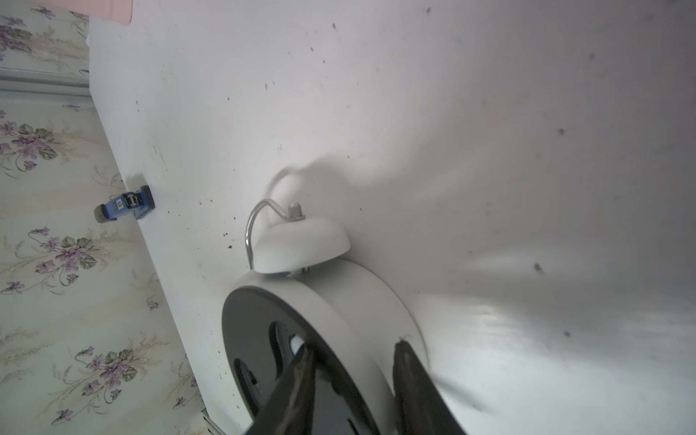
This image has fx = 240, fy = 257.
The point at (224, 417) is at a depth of 0.442 metres.
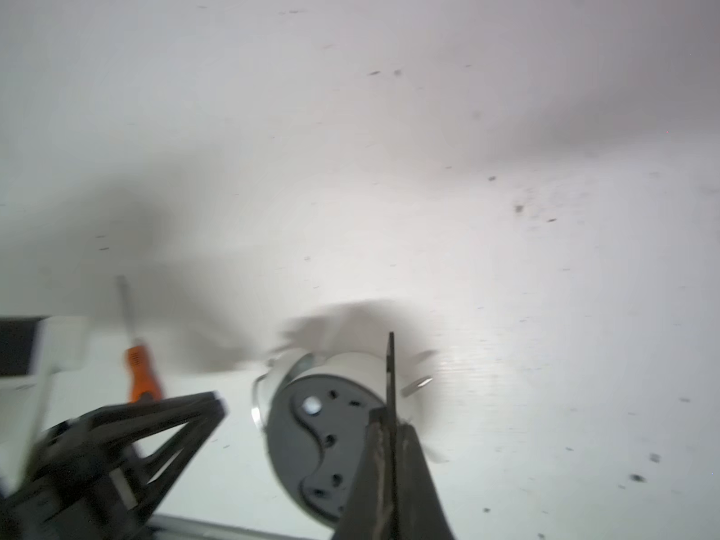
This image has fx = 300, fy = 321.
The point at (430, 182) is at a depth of 0.205 metres.
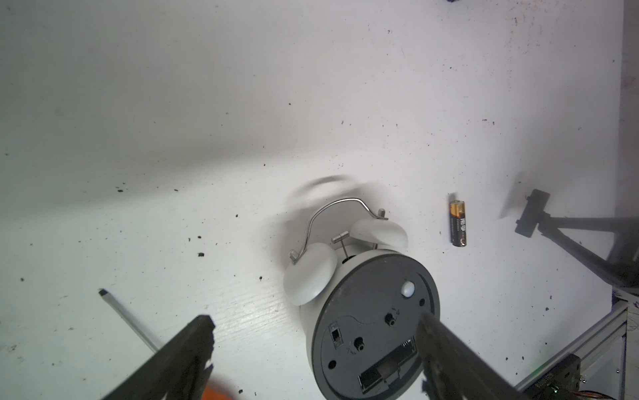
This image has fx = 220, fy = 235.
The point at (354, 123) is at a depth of 0.210 metres.
